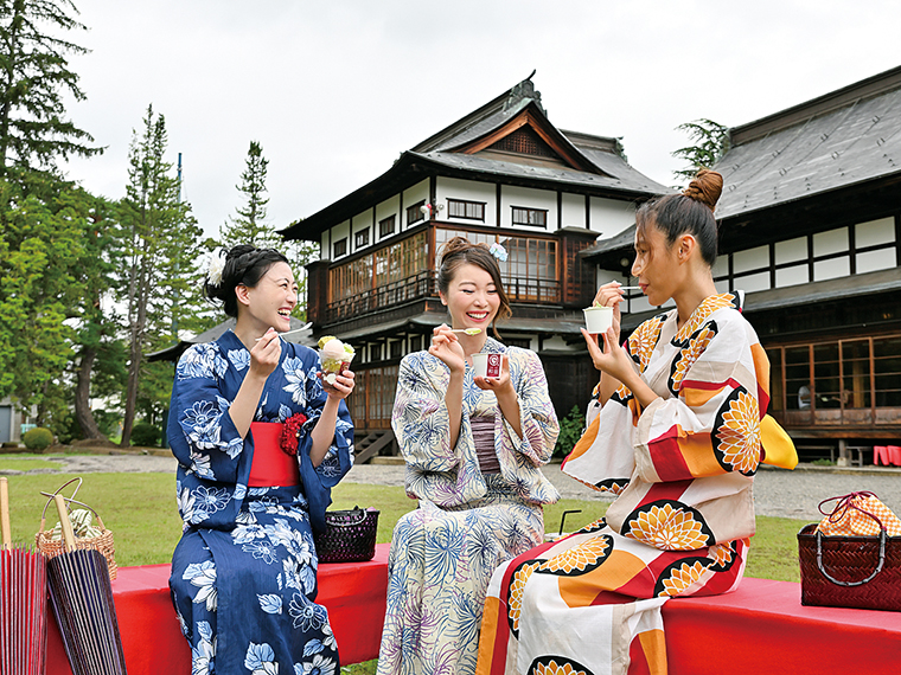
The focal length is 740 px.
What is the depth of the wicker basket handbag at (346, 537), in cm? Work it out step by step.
Edges: (314, 536), (376, 535)
Actual span ≈ 28.2 cm
Apparent span = √((376 − 314)² + (536 − 535)²) = 62 px
Depth = focal length × actual span ÷ apparent span = 740 × 28.2 ÷ 62 = 336.6 cm
